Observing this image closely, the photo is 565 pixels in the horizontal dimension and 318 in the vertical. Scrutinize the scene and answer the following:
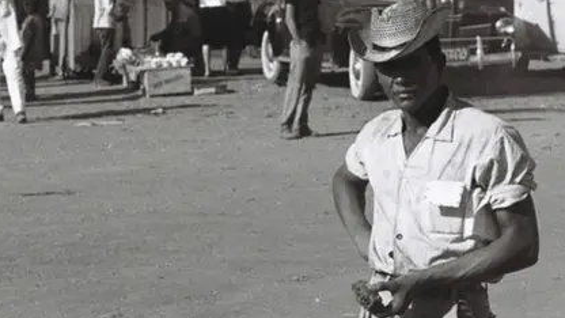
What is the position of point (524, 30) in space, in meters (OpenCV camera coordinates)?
(3.18, -1.68, 24.28)

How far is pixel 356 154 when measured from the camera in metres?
5.30

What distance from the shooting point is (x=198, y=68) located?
82.1 ft

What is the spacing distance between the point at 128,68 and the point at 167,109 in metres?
2.04

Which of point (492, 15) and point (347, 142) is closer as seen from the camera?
point (347, 142)

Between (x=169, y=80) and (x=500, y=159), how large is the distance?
55.7 ft

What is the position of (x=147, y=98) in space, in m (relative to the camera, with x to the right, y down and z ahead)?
(-1.56, -0.70, 21.54)

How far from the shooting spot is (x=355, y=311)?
9.71 meters

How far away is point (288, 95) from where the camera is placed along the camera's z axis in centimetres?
1721

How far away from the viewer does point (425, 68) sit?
5.01 m

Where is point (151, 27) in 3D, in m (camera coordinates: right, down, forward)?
(-1.83, -1.83, 26.03)

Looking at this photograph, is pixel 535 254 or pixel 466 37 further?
pixel 466 37

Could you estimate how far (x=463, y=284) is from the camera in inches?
195

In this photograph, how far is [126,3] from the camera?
23.1 metres

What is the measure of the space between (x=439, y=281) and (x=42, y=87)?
724 inches

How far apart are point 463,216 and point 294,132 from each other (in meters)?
12.5

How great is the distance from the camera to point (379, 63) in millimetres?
4978

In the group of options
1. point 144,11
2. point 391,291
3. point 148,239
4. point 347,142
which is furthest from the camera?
point 144,11

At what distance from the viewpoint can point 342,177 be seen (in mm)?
5368

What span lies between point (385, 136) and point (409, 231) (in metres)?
0.30

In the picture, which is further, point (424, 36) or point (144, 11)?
point (144, 11)

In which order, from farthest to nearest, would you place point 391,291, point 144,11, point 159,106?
1. point 144,11
2. point 159,106
3. point 391,291

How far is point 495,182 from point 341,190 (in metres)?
0.60
